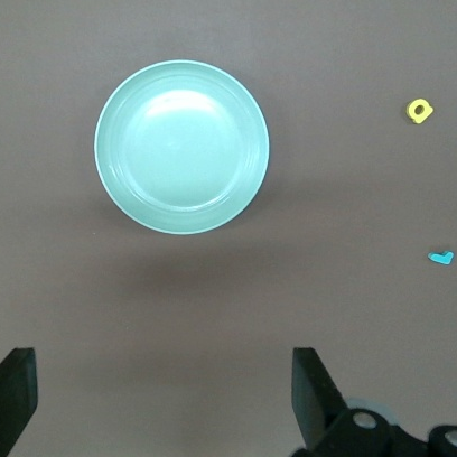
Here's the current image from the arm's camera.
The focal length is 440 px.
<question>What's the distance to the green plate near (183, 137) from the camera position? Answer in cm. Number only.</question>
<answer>51.0</answer>
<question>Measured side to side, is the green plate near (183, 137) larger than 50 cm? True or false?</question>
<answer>false</answer>
